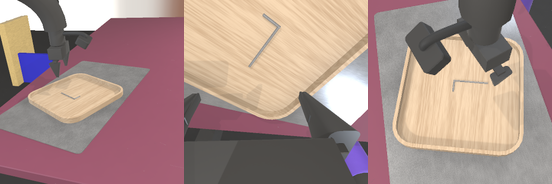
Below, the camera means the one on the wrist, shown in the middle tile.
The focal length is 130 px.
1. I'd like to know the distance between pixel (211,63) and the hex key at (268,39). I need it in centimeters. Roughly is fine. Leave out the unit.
10
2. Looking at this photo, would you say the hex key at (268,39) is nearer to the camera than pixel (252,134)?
Yes.
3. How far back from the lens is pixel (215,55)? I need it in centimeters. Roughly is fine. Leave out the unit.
19
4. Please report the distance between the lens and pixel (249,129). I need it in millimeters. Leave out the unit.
313
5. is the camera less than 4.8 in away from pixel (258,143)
Yes.
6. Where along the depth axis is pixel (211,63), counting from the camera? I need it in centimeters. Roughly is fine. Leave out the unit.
20
